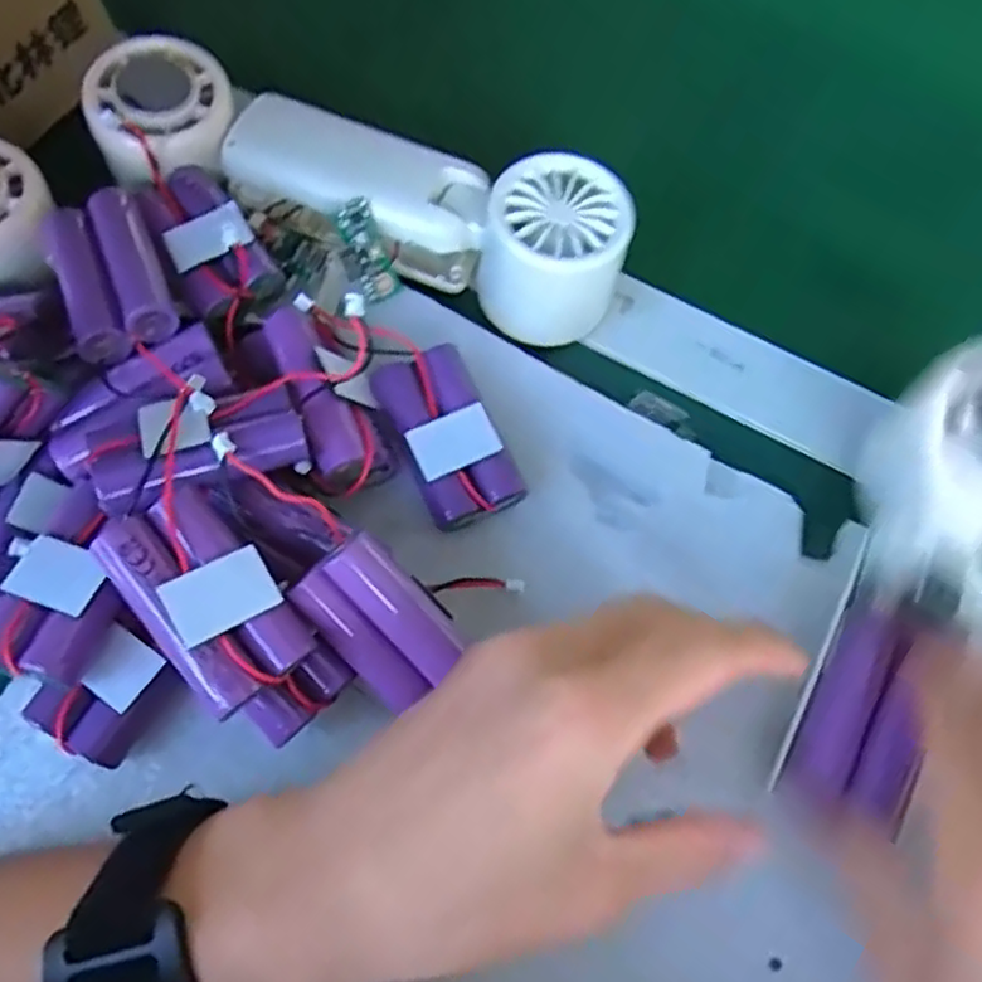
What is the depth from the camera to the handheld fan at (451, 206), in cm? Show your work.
Edges: (244, 108), (614, 291)
Actual size across the view ≈ 16.9 cm
Apparent size = √((614 - 244)² + (291 - 108)²) = 413 px
Focal length ≈ 820 px
Distance from the camera = focal length × actual size / apparent size = 820 × 16.9 / 413 = 33.6 cm
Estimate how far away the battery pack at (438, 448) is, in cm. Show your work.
Edges: (393, 362), (473, 521)
Actual size across the view ≈ 6.7 cm
Apparent size = √((473 - 393)² + (521 - 362)²) = 178 px
Distance from the camera = focal length × actual size / apparent size = 820 × 6.7 / 178 = 30.9 cm
